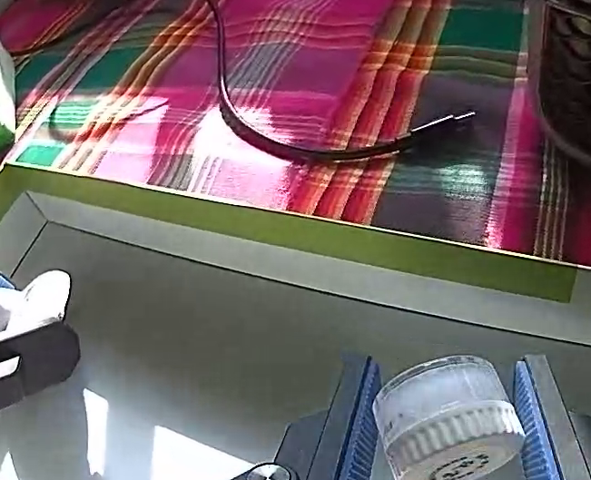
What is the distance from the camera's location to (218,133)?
223 mm

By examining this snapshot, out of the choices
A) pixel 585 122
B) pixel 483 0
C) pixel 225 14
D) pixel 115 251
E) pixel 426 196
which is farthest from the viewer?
pixel 225 14

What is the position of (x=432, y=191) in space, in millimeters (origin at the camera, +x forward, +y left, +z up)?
(175, -44, 16)

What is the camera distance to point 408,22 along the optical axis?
246 millimetres

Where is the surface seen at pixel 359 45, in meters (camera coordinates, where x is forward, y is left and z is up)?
(0.241, -0.026, 0.087)

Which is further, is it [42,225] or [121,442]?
[42,225]

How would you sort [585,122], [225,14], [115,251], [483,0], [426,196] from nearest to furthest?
[585,122] < [426,196] < [115,251] < [483,0] < [225,14]

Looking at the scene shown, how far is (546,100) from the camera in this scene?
6.00 inches

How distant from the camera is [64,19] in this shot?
364 millimetres

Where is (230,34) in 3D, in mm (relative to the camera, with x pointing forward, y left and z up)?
(274, 37, 104)

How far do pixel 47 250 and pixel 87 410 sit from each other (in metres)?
0.075

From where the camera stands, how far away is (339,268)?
5.77 inches

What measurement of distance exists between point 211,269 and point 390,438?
96 mm

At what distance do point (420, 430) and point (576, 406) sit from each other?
55 mm

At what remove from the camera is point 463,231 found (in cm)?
16.2

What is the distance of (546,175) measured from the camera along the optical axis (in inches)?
6.58

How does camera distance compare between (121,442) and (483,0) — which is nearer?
(121,442)

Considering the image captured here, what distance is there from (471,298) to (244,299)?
2.74 inches

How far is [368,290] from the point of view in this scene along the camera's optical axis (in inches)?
5.89

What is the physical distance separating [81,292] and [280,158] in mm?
88

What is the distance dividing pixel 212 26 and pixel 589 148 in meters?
0.211

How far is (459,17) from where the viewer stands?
0.785ft

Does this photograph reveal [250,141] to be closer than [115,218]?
No
